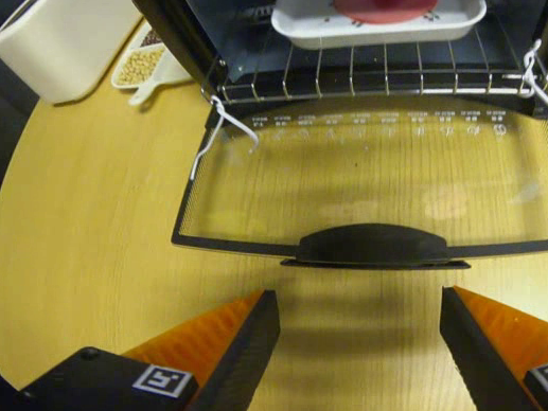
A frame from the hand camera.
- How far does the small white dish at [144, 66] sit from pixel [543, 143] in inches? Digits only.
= 16
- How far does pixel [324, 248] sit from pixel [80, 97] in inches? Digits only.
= 16
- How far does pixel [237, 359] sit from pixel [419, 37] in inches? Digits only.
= 9
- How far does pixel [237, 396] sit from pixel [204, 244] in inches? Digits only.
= 7
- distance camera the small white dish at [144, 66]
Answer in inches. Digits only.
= 14
